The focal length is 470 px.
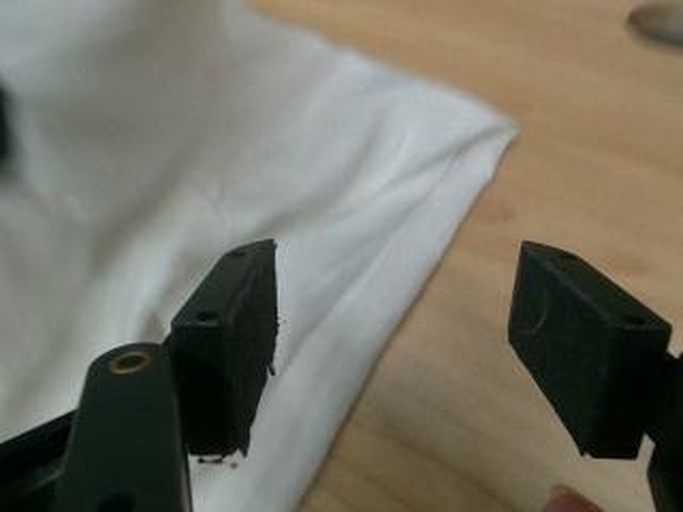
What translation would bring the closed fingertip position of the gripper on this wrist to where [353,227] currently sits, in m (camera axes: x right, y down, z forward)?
(-0.006, -0.017, 0.066)

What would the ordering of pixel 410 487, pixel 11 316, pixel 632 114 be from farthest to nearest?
pixel 632 114 > pixel 11 316 > pixel 410 487

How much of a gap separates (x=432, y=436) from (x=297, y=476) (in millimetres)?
41

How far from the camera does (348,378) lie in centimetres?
14.6

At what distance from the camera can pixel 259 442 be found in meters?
0.138

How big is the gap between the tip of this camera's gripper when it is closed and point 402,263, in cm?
5.7

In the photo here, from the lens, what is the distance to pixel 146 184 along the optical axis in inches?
7.57

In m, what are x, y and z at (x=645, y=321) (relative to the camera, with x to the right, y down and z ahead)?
(0.045, 0.010, 0.067)

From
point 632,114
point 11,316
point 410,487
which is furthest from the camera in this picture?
point 632,114

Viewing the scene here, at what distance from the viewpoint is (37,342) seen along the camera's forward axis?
0.525 feet

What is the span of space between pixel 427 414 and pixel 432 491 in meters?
0.021

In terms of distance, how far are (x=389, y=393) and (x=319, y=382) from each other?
2.2 cm

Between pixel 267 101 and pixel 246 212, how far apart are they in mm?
77

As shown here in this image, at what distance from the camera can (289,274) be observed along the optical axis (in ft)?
0.543

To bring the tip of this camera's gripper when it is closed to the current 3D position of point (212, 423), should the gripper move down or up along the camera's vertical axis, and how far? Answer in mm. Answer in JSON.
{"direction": "down", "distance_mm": 20}

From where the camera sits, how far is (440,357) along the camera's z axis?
0.492 ft

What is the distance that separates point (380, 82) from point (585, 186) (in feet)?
0.360

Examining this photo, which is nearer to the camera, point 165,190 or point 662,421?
point 662,421

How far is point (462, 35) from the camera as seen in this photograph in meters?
0.254

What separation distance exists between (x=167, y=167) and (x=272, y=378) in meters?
0.106

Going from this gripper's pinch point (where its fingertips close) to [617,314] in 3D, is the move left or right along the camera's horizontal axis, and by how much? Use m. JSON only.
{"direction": "right", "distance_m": 0.031}

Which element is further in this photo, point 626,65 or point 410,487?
point 626,65

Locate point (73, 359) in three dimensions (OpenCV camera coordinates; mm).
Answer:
(-90, 35, 157)

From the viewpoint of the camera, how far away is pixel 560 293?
80mm

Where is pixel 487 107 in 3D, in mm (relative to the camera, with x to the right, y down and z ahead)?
(69, -70, 217)

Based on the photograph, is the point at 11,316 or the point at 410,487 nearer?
the point at 410,487

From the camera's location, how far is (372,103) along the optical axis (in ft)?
0.733
